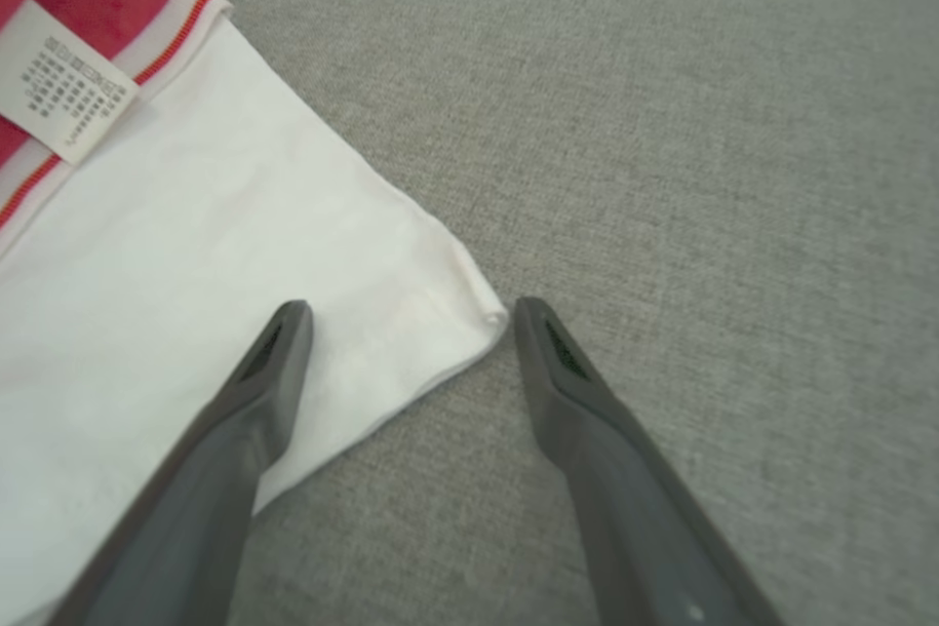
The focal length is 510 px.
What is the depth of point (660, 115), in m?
0.130
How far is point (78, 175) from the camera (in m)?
0.124
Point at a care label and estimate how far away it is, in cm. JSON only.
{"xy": [50, 76], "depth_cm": 11.5}
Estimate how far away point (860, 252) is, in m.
0.107
